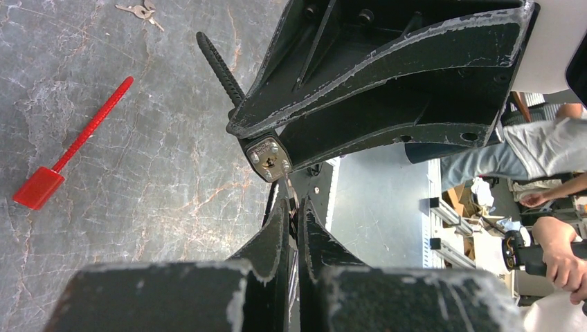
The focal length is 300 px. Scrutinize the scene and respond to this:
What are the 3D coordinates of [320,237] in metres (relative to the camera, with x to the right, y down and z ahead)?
(0.007, 0.022, 0.094)

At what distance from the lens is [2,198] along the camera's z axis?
0.237 metres

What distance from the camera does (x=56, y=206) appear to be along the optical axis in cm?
25.9

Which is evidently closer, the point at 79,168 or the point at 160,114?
the point at 79,168

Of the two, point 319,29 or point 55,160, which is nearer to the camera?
point 319,29

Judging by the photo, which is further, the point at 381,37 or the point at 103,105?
the point at 103,105

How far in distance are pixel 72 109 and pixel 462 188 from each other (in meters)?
3.028

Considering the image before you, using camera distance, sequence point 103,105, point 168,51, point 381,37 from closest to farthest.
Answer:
point 381,37 → point 103,105 → point 168,51

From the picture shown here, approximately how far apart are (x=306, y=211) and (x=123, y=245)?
0.814ft

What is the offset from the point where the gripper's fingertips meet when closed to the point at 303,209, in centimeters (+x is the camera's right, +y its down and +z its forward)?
(0.4, -0.1, -2.6)

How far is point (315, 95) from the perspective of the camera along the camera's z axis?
0.128m

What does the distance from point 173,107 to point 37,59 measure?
0.415ft

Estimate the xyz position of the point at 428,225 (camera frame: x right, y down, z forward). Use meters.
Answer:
(0.336, 0.151, 0.771)

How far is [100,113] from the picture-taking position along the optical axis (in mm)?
289

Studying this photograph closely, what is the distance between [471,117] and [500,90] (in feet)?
0.056

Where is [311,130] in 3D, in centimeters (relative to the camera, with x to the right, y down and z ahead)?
(0.8, -2.1, 17.2)

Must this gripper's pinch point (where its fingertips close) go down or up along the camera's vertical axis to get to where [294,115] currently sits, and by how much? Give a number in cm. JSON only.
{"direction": "up", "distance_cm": 4.2}

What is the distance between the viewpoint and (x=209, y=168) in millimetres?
372

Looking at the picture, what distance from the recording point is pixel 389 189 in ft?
2.192

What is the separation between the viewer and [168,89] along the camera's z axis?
35.6cm

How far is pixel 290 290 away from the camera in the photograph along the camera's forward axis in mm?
84

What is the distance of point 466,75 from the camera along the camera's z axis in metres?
0.138

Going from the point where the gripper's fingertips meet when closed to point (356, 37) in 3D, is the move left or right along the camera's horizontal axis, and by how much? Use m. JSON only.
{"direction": "right", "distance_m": 0.030}

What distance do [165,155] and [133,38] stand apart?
0.139 metres

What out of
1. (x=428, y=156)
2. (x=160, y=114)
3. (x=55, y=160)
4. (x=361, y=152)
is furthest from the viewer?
(x=428, y=156)

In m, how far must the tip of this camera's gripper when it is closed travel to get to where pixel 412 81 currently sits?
0.090

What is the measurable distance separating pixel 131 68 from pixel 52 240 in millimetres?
191
